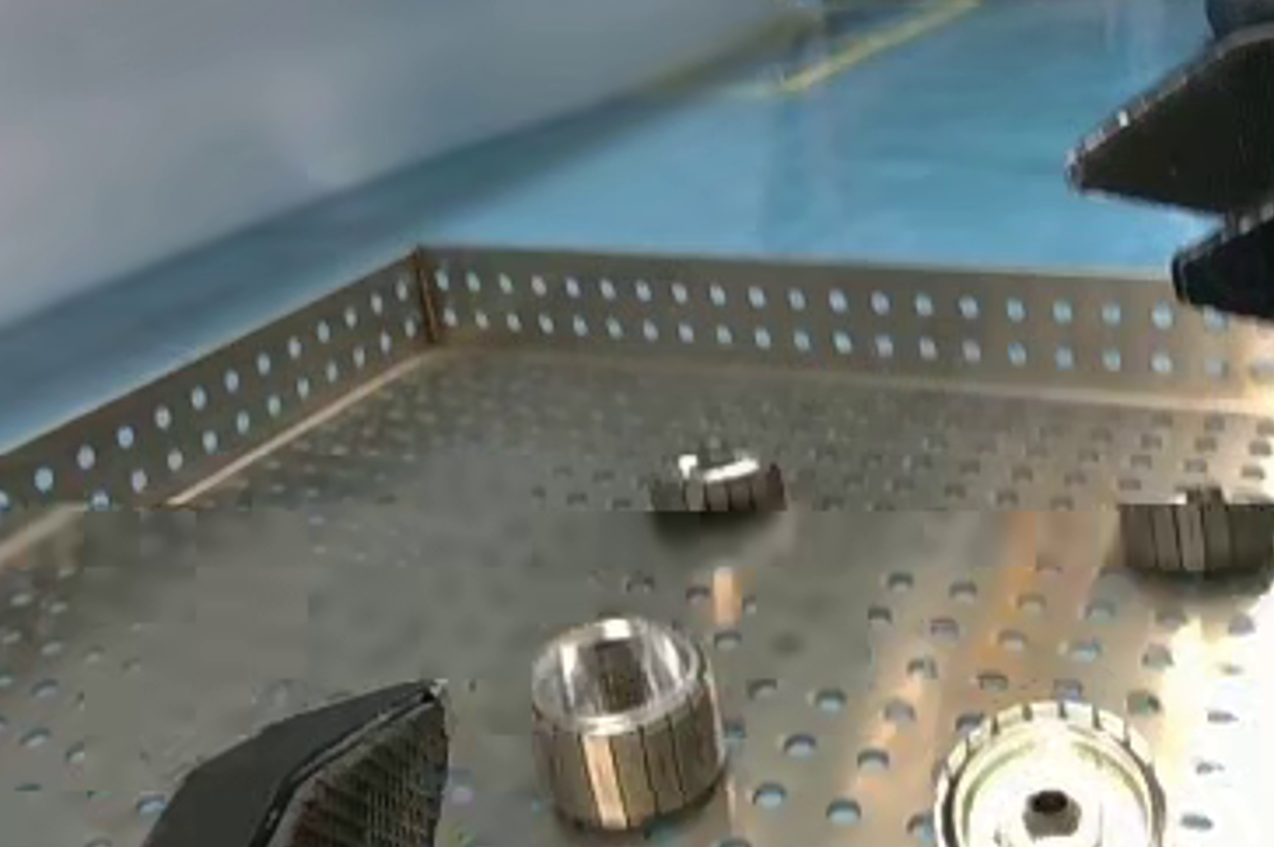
### How far does the camera sit from the metal roller @ (628, 729)?
0.257 meters.

### is the metal roller @ (628, 729) thinner than 0.02 meters across
no

